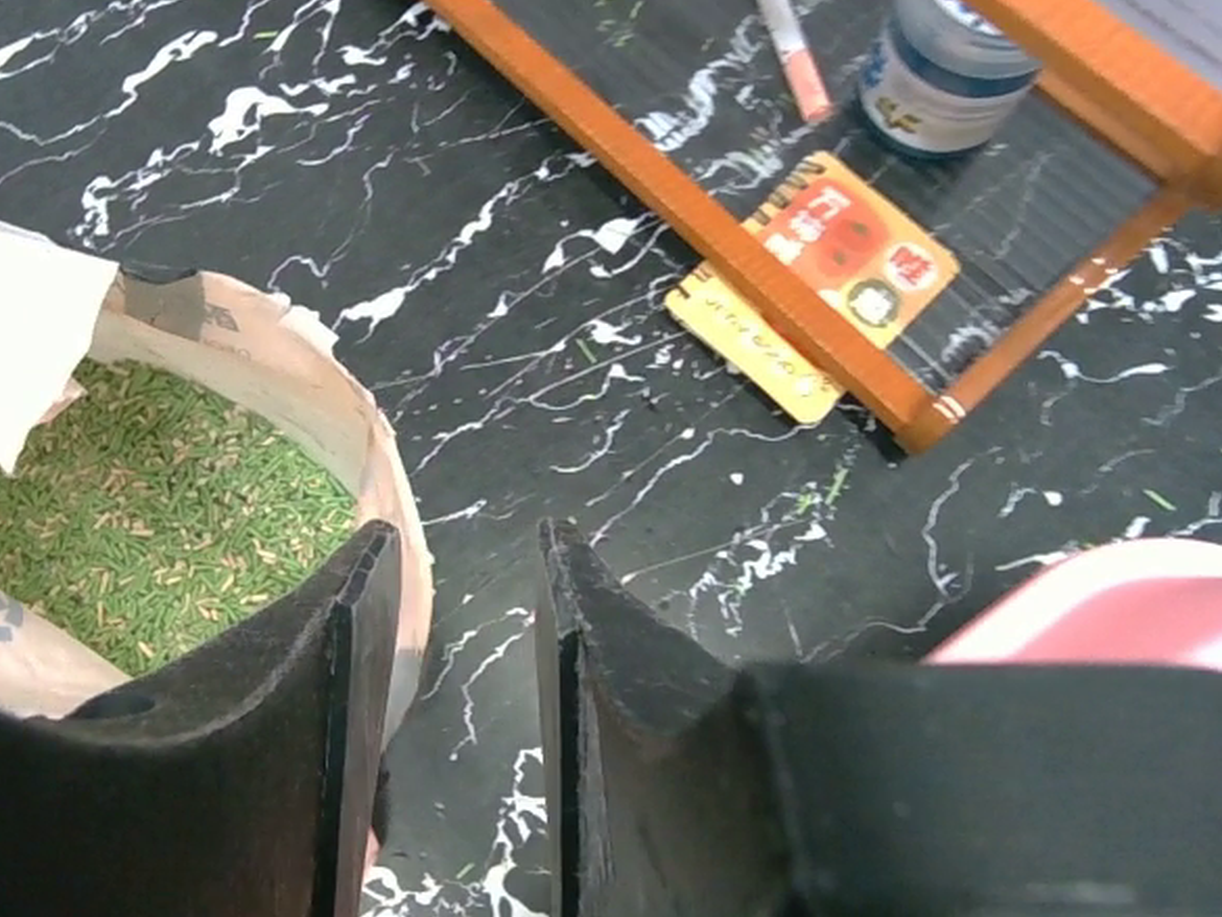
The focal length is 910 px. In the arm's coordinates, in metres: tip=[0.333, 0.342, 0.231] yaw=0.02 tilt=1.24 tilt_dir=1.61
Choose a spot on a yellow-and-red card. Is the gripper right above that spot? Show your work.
Yellow-and-red card: at (813, 278)
Spot straight below the gripper: (515, 678)
Error right in the picture: about 0.128 m
Error up in the picture: about 0.158 m
Picture right, in the arm's axes = (cos(yaw), sin(yaw)) = (cos(0.02), sin(0.02)) = (1.000, 0.020)
Picture up, in the arm's axes = (-sin(yaw), cos(yaw)) = (-0.020, 1.000)
Move = error right * picture right + error up * picture up = 0.128 * (1.000, 0.020) + 0.158 * (-0.020, 1.000) = (0.125, 0.161) m
Goal = tip + move = (0.333, 0.342) + (0.125, 0.161) = (0.458, 0.503) m
Length of the move = sqrt(0.125^2 + 0.161^2) = 0.204 m
Lined up (within 0.02 m)? 0.204 >= 0.02, so no
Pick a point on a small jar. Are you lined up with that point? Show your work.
Small jar: at (938, 69)
Spot straight below the gripper: (515, 678)
Error right in the picture: about 0.170 m
Error up in the picture: about 0.218 m
Picture right, in the arm's axes = (cos(yaw), sin(yaw)) = (cos(0.02), sin(0.02)) = (1.000, 0.020)
Picture up, in the arm's axes = (-sin(yaw), cos(yaw)) = (-0.020, 1.000)
Move = error right * picture right + error up * picture up = 0.170 * (1.000, 0.020) + 0.218 * (-0.020, 1.000) = (0.166, 0.221) m
Goal = tip + move = (0.333, 0.342) + (0.166, 0.221) = (0.499, 0.563) m
Length of the move = sqrt(0.166^2 + 0.221^2) = 0.276 m
Lined up (within 0.02 m)? 0.276 >= 0.02, so no
